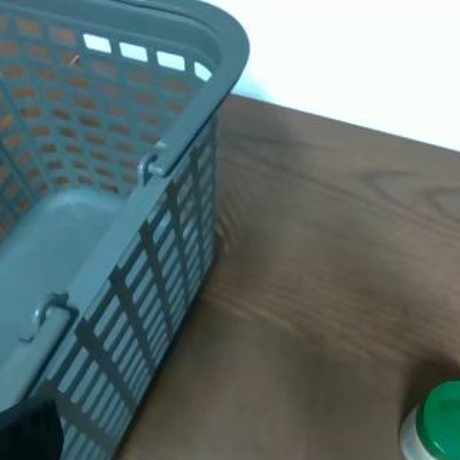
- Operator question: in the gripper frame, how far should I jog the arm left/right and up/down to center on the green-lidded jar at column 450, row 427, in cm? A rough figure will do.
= right 14 and down 22
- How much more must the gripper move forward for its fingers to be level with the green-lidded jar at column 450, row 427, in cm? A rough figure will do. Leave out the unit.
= 20
